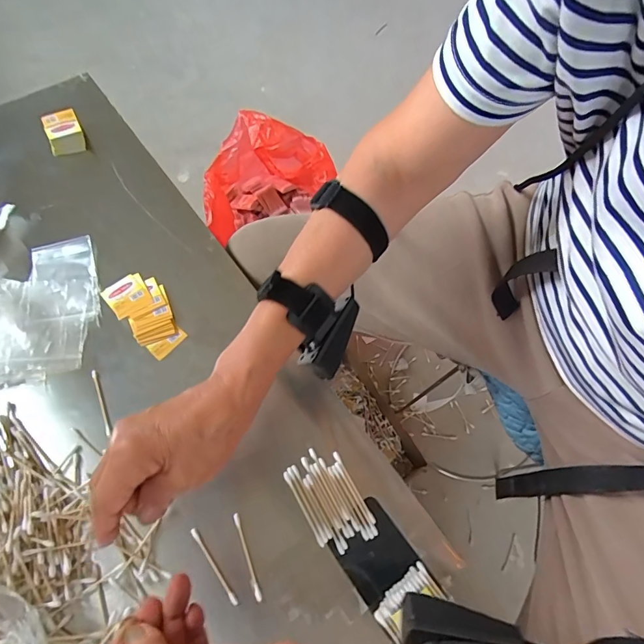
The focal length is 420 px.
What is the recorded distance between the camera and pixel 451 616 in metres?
0.263

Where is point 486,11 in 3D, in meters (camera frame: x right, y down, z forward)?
(0.091, -0.172, 0.230)

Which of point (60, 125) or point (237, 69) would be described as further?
point (237, 69)

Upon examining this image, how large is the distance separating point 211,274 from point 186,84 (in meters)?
0.961

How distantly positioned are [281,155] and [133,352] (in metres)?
0.633

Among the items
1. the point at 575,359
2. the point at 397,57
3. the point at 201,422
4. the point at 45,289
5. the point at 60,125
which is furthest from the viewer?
the point at 397,57

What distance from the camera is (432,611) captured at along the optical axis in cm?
26.5

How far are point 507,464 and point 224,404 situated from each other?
776mm

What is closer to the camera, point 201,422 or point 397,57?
point 201,422

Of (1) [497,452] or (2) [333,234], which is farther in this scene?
(1) [497,452]

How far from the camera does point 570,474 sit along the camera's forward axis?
38.7cm

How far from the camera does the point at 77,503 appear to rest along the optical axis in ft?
1.223

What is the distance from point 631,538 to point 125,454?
410 millimetres

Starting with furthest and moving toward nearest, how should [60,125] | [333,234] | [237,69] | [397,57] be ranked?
[397,57] → [237,69] → [60,125] → [333,234]

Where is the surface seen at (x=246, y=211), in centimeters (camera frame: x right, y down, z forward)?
(-18.6, -27.1, 102.7)

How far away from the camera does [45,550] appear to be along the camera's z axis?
1.147ft

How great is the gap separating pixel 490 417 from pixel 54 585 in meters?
0.807

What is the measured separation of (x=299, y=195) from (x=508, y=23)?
2.790 ft

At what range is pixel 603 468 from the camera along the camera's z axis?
0.368 m

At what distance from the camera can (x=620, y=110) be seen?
0.727 ft

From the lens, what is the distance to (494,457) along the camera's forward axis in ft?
2.870

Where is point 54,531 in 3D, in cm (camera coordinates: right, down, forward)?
(-23.3, 18.3, 36.5)

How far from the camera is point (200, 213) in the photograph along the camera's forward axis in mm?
1152
